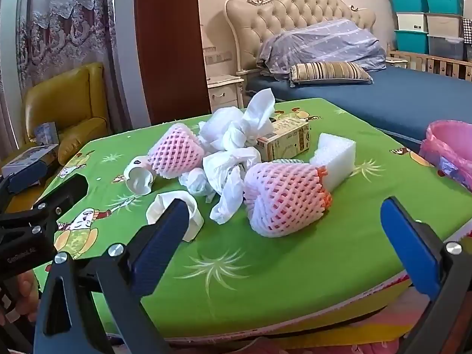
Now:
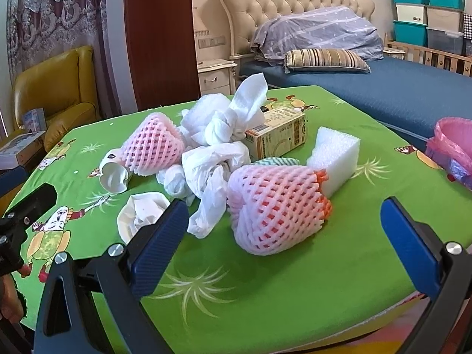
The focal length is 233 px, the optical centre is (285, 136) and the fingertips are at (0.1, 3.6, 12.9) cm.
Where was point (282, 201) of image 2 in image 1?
[289, 189]
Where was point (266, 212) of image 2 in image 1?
[276, 198]
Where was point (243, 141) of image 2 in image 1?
[255, 147]
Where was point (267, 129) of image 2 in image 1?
[276, 136]
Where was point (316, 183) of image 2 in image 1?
[316, 176]
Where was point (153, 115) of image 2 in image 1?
[176, 125]
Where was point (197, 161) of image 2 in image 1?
[217, 162]
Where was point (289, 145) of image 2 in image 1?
[295, 150]
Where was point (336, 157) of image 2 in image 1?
[334, 157]
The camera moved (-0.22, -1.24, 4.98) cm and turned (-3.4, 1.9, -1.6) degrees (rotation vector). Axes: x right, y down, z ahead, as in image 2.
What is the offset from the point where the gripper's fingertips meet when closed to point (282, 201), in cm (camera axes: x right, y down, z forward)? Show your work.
Match in image 1: (289, 189)
Lens distortion: small
With the camera's turn undone = (289, 189) rotated by (3.4, -1.9, 1.6) degrees = (280, 175)
Parallax in y = 175 - 201 = -26 px
Pixels from centre = 175 - 136 = 39 px
Depth = (focal length * move down - pixels from centre * move ahead) / parallax = (233 * (-1.24) - 39 * 4.98) / (-26) = (-288.92 - 194.22) / (-26) = -483.14 / (-26) = 18.6 cm
Right of the camera ≈ -0.3 cm
Down from the camera ≈ 5.4 cm
From the fingertips = (right, down, depth) - fingertips = (-0.3, 5.4, 18.6) - (0.1, 3.6, 12.9) = (-0.4, 1.8, 5.7) cm
Would closing now pinch that exact spot? no
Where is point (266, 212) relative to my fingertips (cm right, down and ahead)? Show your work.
Match in image 1: (276, 198)
Lens distortion: small
With the camera's turn undone = (276, 198) rotated by (3.4, -1.9, 1.6) degrees = (267, 183)
Parallax in y = 183 - 212 = -29 px
Pixels from centre = 183 - 136 = 47 px
Depth = (focal length * move down - pixels from centre * move ahead) / parallax = (233 * (-1.24) - 47 * 4.98) / (-29) = (-288.92 - 234.06) / (-29) = -522.98 / (-29) = 18.0 cm
Right of the camera ≈ -1.5 cm
Down from the camera ≈ 6.2 cm
From the fingertips = (right, down, depth) - fingertips = (-1.5, 6.2, 18.0) - (0.1, 3.6, 12.9) = (-1.6, 2.6, 5.1) cm
Would closing now pinch that exact spot? no
